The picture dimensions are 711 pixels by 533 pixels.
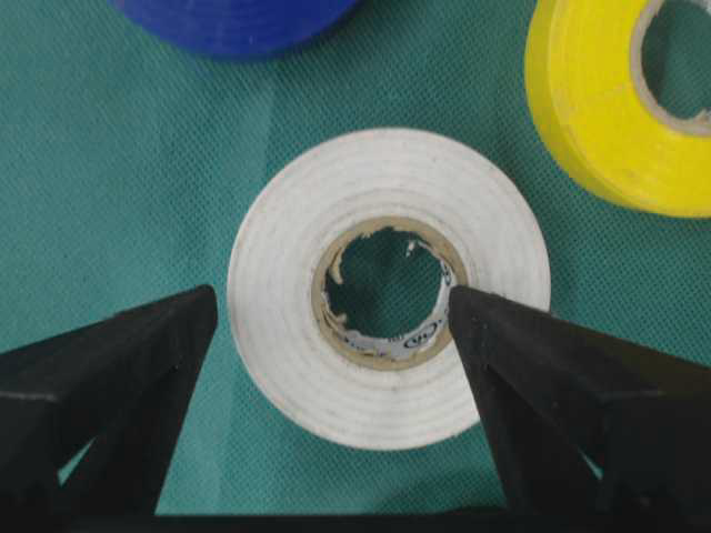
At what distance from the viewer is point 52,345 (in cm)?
10.8

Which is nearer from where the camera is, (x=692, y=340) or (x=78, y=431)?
(x=78, y=431)

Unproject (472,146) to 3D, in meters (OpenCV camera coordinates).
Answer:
(0.029, -0.032, 0.175)

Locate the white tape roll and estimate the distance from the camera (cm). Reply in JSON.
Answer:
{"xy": [389, 287], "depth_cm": 18.0}

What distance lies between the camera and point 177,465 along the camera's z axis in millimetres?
187

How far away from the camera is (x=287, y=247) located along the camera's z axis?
6.37 inches

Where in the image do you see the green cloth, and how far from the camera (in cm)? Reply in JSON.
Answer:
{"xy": [134, 167], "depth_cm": 17.5}

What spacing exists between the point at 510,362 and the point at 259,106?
3.63 inches

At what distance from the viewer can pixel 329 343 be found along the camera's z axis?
167mm

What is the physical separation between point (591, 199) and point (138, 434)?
4.73 inches

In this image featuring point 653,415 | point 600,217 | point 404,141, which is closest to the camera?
point 653,415

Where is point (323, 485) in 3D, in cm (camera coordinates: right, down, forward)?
(-0.8, 5.5, 18.8)

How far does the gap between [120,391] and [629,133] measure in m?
0.119

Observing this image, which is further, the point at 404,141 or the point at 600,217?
the point at 600,217

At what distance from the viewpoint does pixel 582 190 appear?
7.03 inches

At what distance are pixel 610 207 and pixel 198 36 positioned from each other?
0.349ft

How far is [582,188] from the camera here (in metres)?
0.178

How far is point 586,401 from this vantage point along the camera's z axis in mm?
89

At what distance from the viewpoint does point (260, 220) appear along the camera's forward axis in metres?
0.161
